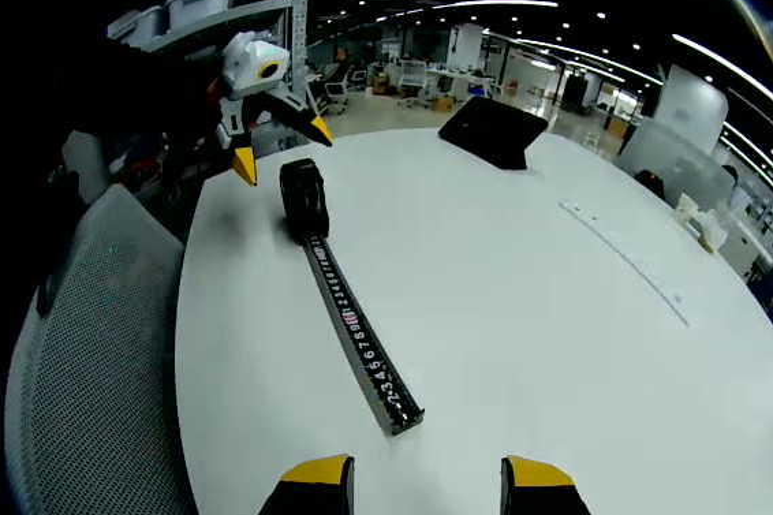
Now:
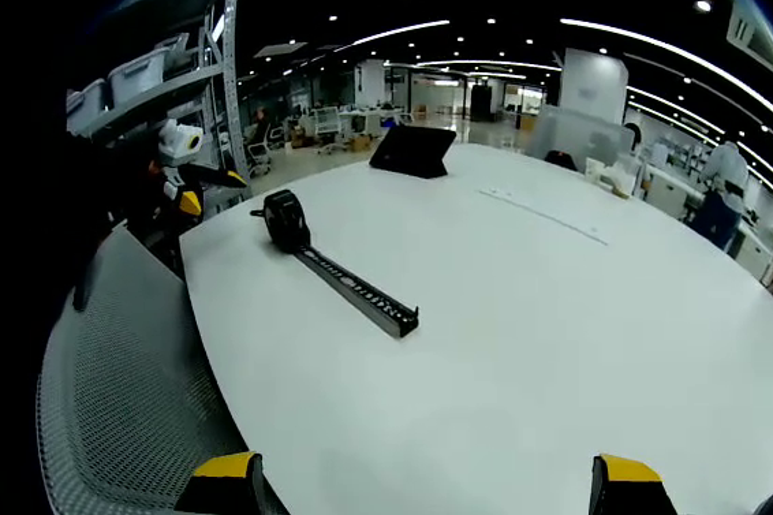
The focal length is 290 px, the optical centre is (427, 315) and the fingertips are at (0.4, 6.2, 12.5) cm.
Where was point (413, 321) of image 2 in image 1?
[415, 419]
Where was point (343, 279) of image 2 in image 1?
[346, 312]
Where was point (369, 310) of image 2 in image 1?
[362, 378]
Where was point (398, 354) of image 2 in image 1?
[382, 457]
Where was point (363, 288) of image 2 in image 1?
[366, 339]
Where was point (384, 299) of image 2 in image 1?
[387, 370]
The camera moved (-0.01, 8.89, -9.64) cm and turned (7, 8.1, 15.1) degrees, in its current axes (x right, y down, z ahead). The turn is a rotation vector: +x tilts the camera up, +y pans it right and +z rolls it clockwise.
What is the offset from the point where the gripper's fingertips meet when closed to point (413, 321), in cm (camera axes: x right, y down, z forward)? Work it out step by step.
Match in image 1: (415, 419)
Lens distortion: small
Corrected for the turn = (415, 419) rotated by (-7, -8.1, -15.1) degrees = (406, 467)
Parallax in y = 467 - 321 = 146 px
Pixels from centre = 467 - 315 = 152 px
Depth = (focal length * move down - pixels from centre * move ahead) / parallax = (290 * 8.89 - 152 * (-9.64)) / 146 = (2578.1 - (-1465.28)) / 146 = 4043.38 / 146 = 27.7 cm
Right of the camera = (x - centre x) * depth / focal length = (413 - 427) * 27.7 / 290 = -1.3 cm
Down from the camera = (y - centre y) * depth / focal length = (321 - 315) * 27.7 / 290 = 0.6 cm
From the fingertips = (right, down, depth) - fingertips = (-1.3, 0.6, 27.7) - (0.4, 6.2, 12.5) = (-1.7, -5.6, 15.2) cm
Would closing now pinch that exact spot? no
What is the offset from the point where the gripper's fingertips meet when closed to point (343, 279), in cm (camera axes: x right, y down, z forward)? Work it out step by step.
Match in image 1: (346, 312)
Lens distortion: small
Corrected for the turn = (346, 312) rotated by (-7, -8.1, -15.1) degrees = (306, 376)
Parallax in y = 376 - 279 = 97 px
Pixels from centre = 376 - 315 = 61 px
Depth = (focal length * move down - pixels from centre * move ahead) / parallax = (290 * 8.89 - 61 * (-9.64)) / 97 = (2578.1 - (-588.04)) / 97 = 3166.14 / 97 = 32.6 cm
Right of the camera ≈ -9.8 cm
Down from the camera ≈ -4.2 cm
From the fingertips = (right, down, depth) - fingertips = (-9.8, -4.2, 32.6) - (0.4, 6.2, 12.5) = (-10.2, -10.4, 20.1) cm
Would closing now pinch that exact spot? no
